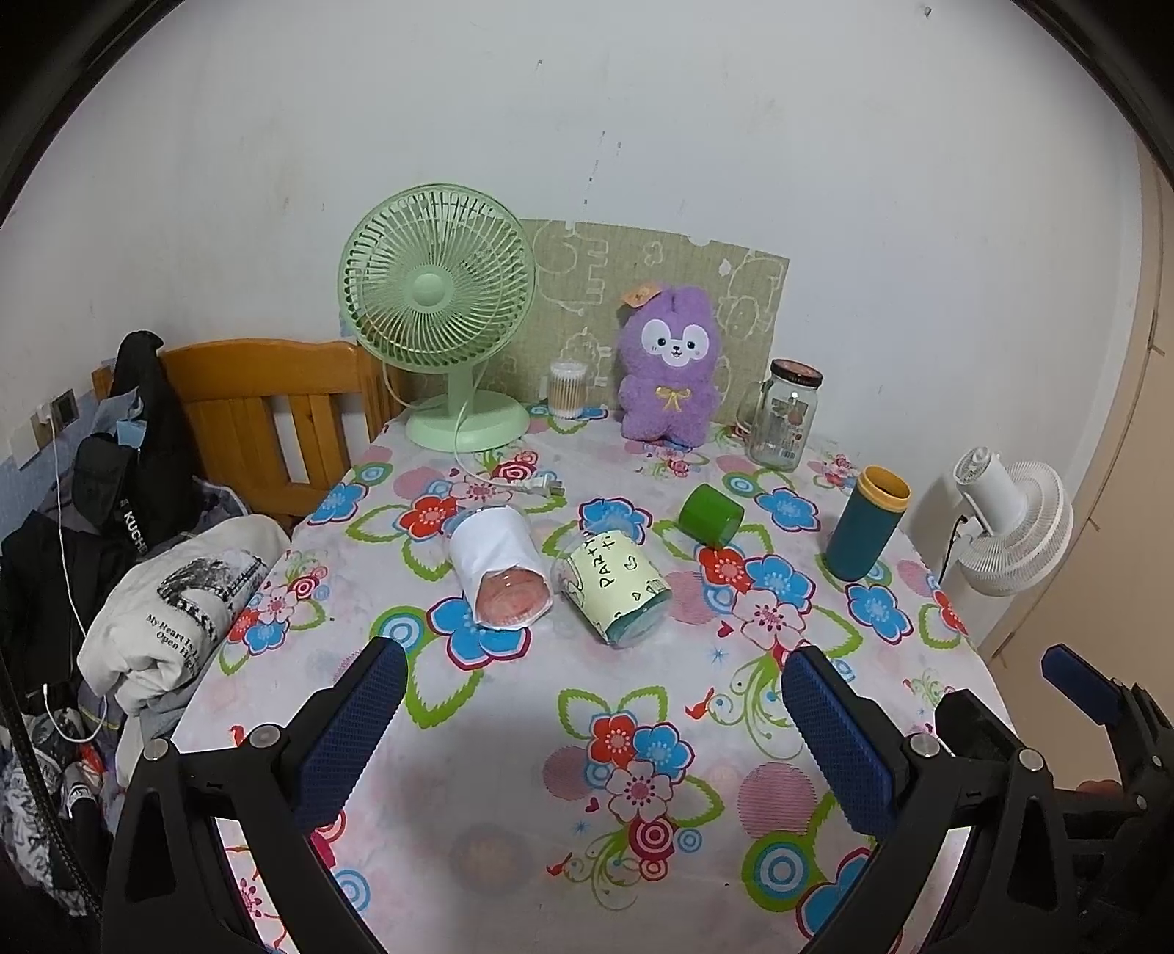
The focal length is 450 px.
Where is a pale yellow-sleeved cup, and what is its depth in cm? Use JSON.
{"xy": [618, 588], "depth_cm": 30.1}
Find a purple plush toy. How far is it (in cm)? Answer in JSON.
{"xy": [672, 368], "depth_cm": 56.0}
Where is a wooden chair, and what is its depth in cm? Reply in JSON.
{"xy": [257, 419], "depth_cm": 66.9}
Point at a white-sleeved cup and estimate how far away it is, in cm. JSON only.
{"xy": [501, 569], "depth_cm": 30.2}
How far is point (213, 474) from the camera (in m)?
0.72
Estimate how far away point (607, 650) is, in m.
0.33
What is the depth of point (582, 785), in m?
0.24
